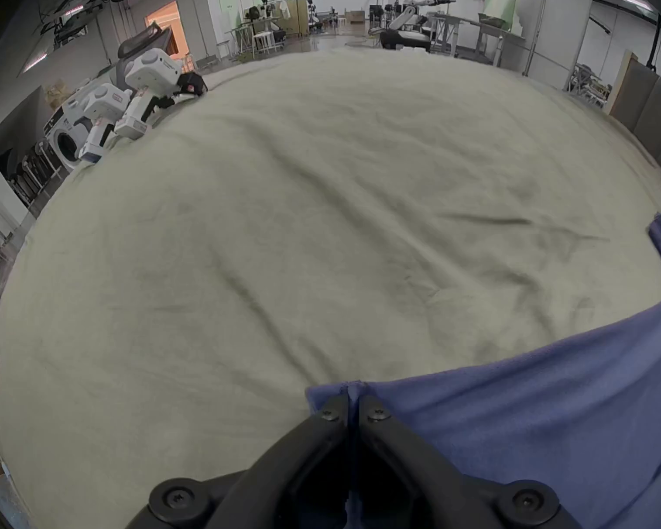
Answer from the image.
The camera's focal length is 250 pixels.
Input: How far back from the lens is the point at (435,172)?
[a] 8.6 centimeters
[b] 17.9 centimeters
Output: [b]
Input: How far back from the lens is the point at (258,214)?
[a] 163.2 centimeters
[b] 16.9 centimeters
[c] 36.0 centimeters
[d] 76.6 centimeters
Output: [b]
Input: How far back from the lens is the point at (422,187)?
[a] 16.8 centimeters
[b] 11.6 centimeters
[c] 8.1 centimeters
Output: [a]
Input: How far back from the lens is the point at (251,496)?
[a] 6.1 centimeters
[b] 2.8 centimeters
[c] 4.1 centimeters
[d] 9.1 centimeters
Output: [c]
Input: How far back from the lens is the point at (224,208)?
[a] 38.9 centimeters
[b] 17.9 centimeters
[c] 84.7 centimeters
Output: [b]
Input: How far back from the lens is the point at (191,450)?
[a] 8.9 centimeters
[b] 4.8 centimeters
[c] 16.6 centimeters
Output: [a]
